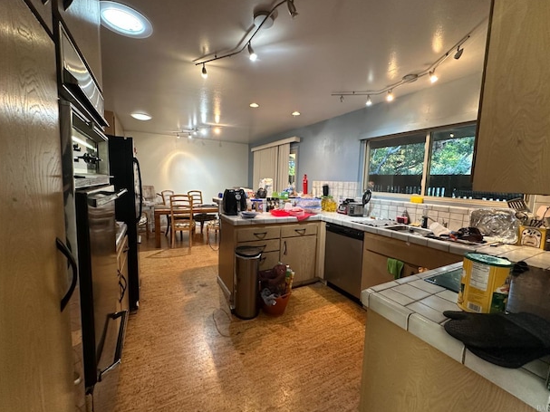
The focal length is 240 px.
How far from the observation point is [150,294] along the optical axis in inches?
105

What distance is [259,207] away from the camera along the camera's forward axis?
2.94 metres

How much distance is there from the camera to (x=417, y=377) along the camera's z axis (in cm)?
71

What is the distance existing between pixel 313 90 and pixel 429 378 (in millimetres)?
2694

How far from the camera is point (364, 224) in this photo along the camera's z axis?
2493 millimetres

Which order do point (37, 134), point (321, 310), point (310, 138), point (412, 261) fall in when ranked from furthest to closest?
1. point (310, 138)
2. point (321, 310)
3. point (412, 261)
4. point (37, 134)

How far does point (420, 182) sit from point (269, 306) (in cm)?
215

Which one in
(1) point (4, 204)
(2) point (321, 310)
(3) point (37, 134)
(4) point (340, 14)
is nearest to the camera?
(1) point (4, 204)

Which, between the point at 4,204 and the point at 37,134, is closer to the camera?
the point at 4,204

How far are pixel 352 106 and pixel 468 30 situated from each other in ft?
5.45

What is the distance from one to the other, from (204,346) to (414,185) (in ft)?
8.94

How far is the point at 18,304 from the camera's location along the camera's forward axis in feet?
1.64

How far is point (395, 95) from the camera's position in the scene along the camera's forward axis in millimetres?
2725

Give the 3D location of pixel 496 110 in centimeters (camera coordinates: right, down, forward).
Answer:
(57, -24, 60)

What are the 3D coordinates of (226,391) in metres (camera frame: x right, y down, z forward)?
(-0.29, 1.14, 1.48)

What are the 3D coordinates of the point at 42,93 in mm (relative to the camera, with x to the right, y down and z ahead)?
(-593, -286, 616)

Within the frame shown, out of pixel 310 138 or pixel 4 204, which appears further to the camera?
pixel 310 138

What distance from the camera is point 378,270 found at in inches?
90.3

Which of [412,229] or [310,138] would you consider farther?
[310,138]

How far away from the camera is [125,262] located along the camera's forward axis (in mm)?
1993

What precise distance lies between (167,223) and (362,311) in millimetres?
4486

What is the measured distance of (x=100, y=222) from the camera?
1061 millimetres

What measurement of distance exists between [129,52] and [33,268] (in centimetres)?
212
